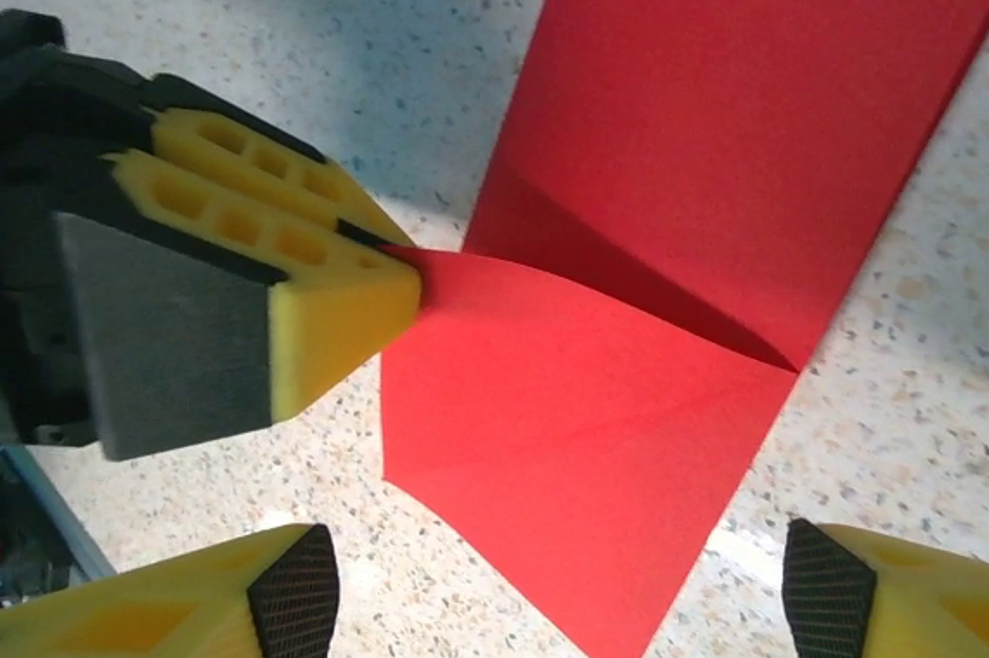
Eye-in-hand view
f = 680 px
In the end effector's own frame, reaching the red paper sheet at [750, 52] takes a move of 4 cm right, 6 cm up and 8 cm forward.
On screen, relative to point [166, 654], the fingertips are higher.
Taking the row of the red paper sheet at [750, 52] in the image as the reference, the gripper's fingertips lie below it.
